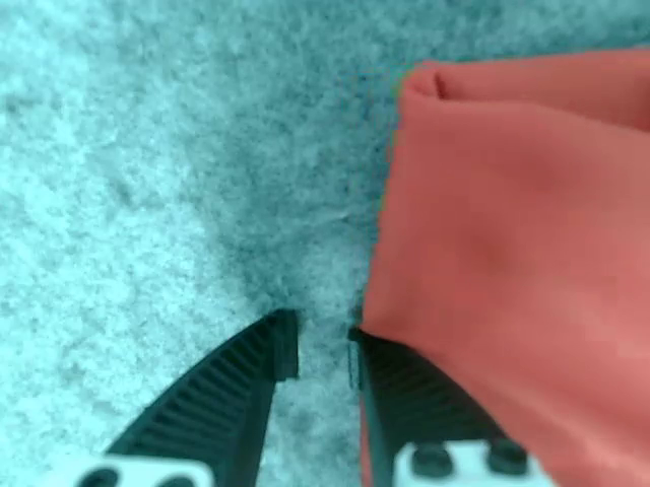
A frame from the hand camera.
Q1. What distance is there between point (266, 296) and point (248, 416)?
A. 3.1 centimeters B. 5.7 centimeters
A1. B

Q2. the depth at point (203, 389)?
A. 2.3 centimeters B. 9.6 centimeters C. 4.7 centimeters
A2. B

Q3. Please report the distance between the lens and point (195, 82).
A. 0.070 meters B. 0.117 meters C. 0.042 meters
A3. B

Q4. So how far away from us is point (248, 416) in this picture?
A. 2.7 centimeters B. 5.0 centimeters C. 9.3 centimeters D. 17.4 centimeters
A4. C

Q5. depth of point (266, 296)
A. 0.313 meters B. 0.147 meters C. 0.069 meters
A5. B

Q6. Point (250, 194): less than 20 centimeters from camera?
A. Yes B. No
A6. A

